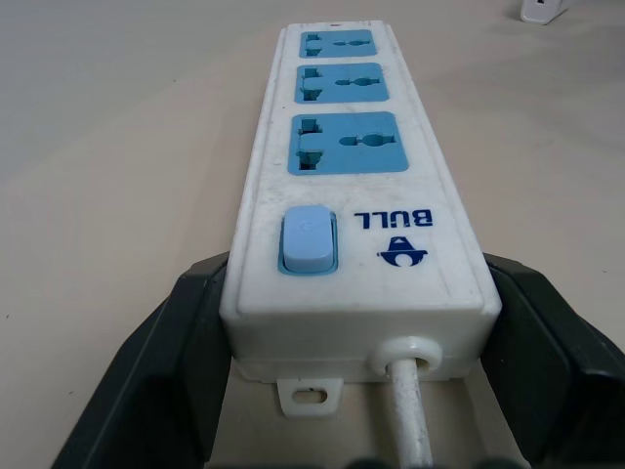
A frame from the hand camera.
Question: Looking at the blue switch, how wide is it?
Answer: 0.012 metres

